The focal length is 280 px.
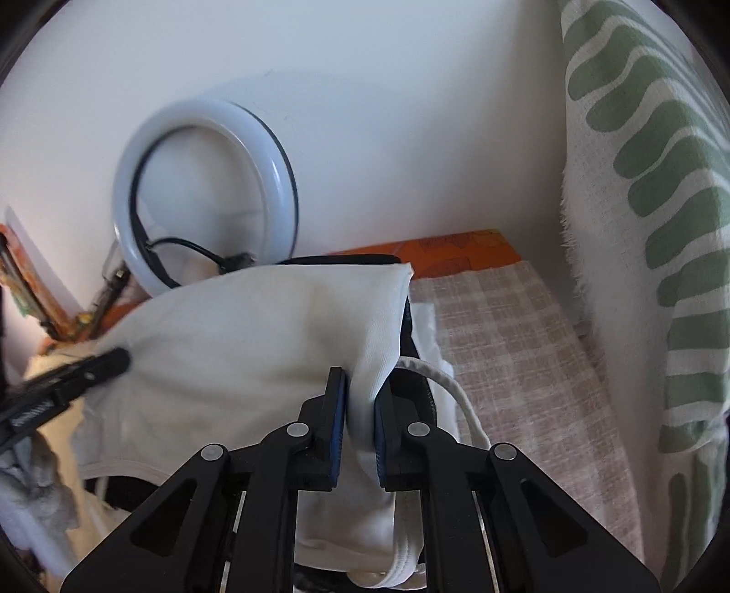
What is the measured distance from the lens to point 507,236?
37.1 centimetres

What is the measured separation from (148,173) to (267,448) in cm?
35.4

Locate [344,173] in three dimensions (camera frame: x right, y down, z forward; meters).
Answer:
(-0.018, -0.146, 0.296)

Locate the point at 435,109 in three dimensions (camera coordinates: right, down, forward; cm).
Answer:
(8.4, -21.1, 24.8)

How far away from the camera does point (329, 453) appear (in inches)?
2.72

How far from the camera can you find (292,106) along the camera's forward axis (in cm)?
23.4

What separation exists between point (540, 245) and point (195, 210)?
51.1 centimetres

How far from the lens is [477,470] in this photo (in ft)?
0.197

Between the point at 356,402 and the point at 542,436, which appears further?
the point at 542,436

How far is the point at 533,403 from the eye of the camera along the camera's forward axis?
0.581ft

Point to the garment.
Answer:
(256, 342)

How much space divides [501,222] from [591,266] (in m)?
0.161

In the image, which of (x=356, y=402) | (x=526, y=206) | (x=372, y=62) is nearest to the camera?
(x=356, y=402)

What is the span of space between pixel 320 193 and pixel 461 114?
192 mm

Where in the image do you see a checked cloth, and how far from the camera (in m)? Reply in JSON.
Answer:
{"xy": [510, 346], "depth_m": 0.216}

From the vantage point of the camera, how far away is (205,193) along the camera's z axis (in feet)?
0.935

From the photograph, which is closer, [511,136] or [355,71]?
[355,71]

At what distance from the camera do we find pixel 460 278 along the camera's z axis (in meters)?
0.281

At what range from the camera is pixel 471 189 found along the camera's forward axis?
319 millimetres

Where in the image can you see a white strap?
(456, 392)
